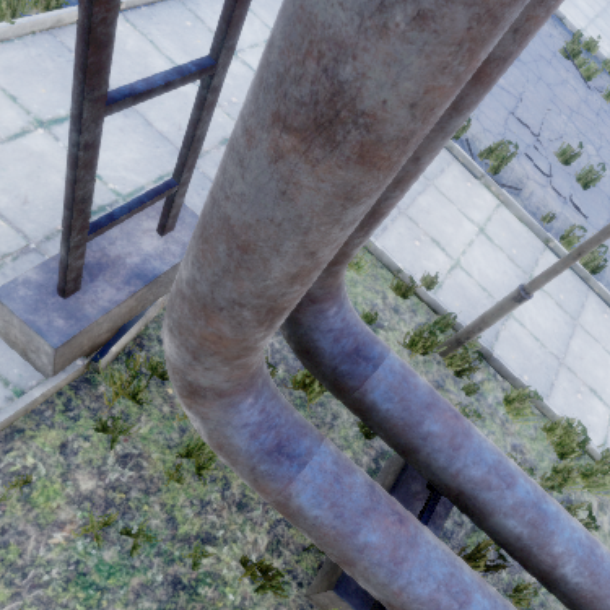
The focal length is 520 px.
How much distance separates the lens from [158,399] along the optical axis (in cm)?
432

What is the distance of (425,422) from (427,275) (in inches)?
111

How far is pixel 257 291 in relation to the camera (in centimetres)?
224

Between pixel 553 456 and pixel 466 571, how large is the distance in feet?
11.0

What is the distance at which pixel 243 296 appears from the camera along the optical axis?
2.28 meters

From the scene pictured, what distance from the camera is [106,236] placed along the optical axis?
4.26m

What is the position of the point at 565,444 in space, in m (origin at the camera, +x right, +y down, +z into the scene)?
(3.10, 1.68, 5.90)

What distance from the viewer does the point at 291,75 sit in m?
1.60

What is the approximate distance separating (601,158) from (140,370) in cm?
1079

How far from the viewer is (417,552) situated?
311cm

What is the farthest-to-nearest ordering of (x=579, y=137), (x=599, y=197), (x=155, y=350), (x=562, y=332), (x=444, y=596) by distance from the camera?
(x=579, y=137) > (x=599, y=197) > (x=562, y=332) > (x=155, y=350) > (x=444, y=596)

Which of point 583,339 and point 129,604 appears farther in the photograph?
point 583,339

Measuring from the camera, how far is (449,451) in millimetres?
3742

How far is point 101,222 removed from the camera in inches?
140

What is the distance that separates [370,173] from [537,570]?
11.8 feet

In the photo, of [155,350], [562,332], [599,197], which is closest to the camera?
[155,350]

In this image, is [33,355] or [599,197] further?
[599,197]

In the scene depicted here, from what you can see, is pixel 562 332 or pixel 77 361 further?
pixel 562 332

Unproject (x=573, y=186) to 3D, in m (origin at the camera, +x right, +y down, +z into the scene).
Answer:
(5.03, -2.14, 9.93)

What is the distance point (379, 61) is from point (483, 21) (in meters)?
0.27

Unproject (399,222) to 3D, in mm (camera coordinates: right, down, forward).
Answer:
(1253, -1038, 7022)

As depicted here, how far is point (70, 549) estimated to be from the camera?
3465mm

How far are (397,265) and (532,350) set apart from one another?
227 cm
